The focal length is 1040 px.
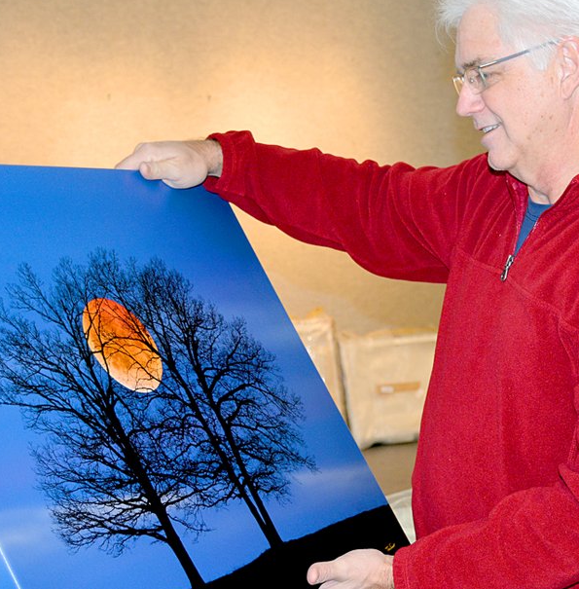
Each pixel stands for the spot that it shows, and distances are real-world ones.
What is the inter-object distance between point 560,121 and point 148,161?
1.96ft

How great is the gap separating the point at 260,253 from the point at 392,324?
3.01 feet

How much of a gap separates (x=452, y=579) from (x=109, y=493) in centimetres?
39

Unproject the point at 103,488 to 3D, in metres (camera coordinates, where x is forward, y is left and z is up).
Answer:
(1.16, 0.21, -0.22)

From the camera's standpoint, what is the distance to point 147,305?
1368 mm

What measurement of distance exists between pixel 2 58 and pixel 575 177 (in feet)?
13.4

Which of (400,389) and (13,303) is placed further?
(400,389)

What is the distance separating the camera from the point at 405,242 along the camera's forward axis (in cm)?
155

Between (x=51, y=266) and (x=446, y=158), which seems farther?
(x=446, y=158)

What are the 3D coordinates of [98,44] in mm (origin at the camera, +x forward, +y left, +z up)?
(4987, 907, 1189)

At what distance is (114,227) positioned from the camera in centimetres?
139

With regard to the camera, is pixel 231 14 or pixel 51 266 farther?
pixel 231 14

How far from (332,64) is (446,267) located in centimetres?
415

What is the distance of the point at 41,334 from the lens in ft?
3.91

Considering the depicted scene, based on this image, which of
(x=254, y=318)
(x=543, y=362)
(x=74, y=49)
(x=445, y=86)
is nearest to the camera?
(x=543, y=362)

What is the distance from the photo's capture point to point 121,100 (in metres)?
5.07

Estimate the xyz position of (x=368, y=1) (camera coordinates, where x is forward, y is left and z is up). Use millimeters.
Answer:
(5616, -424, 1574)

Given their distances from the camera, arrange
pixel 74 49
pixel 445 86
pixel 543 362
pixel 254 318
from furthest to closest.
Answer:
1. pixel 445 86
2. pixel 74 49
3. pixel 254 318
4. pixel 543 362

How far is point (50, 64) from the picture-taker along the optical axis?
4901 mm

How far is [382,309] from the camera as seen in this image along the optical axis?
5801mm

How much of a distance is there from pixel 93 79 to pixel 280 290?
4.74 ft

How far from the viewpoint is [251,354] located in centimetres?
148

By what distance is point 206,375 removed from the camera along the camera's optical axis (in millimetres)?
1389
